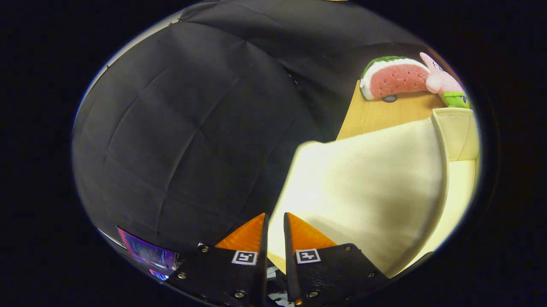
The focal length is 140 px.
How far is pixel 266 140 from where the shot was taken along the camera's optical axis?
680mm

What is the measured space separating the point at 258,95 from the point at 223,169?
434mm

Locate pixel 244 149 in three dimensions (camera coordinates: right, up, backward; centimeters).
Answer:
(-15.2, 4.7, -62.4)

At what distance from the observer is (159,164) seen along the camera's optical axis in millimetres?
420

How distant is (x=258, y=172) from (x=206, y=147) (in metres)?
0.29

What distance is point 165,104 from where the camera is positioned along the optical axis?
39.8 centimetres

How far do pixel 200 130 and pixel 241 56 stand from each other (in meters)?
0.49

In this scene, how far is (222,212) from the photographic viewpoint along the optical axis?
595mm

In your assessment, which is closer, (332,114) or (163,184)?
(163,184)

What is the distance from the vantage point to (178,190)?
0.47 m

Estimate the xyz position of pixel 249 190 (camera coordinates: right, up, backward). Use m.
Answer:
(-0.138, -0.177, -0.661)

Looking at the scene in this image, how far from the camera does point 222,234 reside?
0.59m

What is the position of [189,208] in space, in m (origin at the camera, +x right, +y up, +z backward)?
(-0.393, -0.255, -0.505)

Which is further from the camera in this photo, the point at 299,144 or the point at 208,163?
the point at 299,144

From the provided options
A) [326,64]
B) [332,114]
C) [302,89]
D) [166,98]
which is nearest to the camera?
[166,98]

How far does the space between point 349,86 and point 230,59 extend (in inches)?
24.09

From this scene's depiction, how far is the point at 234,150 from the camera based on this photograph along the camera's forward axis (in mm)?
601

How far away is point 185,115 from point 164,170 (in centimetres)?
27.2

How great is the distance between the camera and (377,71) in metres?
0.24

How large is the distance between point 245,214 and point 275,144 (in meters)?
0.44

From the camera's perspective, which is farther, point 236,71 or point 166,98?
point 236,71

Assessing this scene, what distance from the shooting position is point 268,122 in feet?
2.19

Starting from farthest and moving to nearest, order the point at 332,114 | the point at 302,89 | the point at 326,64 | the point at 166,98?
1. the point at 332,114
2. the point at 302,89
3. the point at 326,64
4. the point at 166,98
